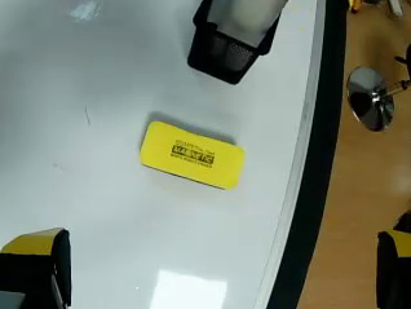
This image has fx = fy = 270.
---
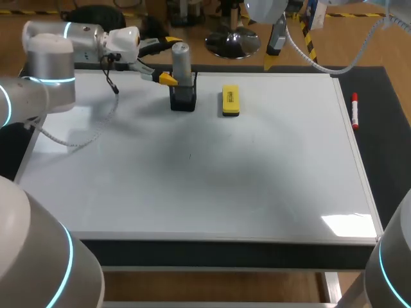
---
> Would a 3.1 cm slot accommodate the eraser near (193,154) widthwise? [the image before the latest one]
No
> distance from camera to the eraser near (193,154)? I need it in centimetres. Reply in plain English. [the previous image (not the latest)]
Looks like 28.7 cm.
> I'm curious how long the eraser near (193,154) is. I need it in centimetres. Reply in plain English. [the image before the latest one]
It's 11.1 cm long.
